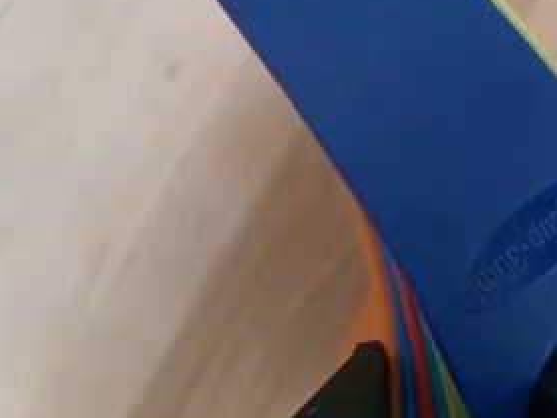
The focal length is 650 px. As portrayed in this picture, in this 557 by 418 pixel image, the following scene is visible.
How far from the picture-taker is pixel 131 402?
15.5 cm

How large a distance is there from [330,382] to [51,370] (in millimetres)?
89

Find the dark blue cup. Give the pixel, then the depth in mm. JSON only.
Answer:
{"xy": [441, 173], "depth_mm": 84}

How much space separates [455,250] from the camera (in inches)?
3.24

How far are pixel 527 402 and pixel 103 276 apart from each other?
10.4 centimetres

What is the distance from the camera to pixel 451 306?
0.269 ft

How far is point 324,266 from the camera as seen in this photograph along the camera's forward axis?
16.0 centimetres

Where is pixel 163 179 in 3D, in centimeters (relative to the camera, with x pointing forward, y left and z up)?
(16.0, 2.6, 0.6)

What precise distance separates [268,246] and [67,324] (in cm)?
4.8

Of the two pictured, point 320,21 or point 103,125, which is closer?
point 320,21

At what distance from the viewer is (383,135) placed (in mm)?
85

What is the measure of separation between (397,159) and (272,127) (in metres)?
0.081

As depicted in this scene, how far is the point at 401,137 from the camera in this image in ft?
0.277

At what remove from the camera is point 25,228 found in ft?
0.514

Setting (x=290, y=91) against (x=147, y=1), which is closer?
(x=290, y=91)

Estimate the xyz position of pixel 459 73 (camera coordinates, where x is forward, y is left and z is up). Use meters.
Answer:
(0.087, -0.025, 0.018)

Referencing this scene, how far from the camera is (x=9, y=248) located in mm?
156
